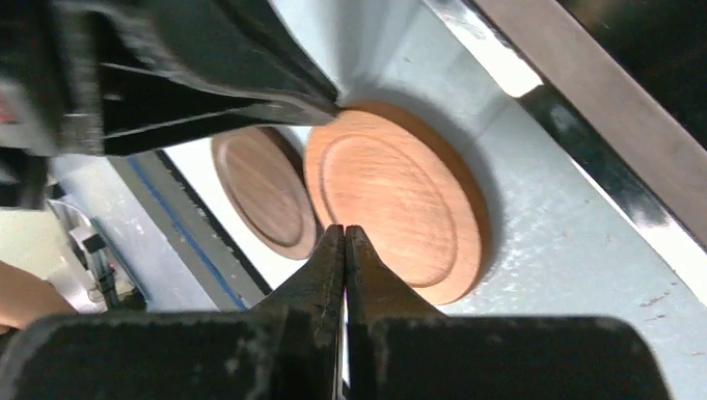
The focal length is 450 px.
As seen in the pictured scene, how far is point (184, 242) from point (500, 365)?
40.2 centimetres

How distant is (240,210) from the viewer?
27.5 cm

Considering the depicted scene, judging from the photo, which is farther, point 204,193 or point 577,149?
point 204,193

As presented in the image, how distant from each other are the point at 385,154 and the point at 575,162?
68mm

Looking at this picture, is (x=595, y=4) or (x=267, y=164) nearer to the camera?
(x=595, y=4)

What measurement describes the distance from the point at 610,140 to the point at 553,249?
0.048m

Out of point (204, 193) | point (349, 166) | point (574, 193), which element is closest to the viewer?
point (574, 193)

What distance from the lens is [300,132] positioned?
0.668ft

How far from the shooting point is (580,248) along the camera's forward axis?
134 millimetres

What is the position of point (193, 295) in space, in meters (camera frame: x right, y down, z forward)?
(-0.172, 0.102, 0.482)

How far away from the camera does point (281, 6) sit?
0.170m

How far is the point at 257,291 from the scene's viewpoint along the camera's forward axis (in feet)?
1.125

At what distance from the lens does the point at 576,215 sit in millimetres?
129

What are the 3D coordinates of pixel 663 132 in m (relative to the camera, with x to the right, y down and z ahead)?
(0.070, -0.015, 0.100)

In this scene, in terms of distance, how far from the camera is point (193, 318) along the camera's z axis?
35 millimetres

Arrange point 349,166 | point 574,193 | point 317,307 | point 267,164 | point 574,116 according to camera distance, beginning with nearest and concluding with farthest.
point 317,307 < point 574,116 < point 574,193 < point 349,166 < point 267,164

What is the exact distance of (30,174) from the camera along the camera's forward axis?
0.363ft

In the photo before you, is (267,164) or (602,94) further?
(267,164)

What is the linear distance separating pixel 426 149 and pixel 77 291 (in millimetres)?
1080

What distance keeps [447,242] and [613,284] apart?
0.053m

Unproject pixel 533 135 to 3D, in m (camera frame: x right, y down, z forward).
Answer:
(0.051, -0.018, 0.126)

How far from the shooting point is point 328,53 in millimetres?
165

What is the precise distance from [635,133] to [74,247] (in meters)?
1.083
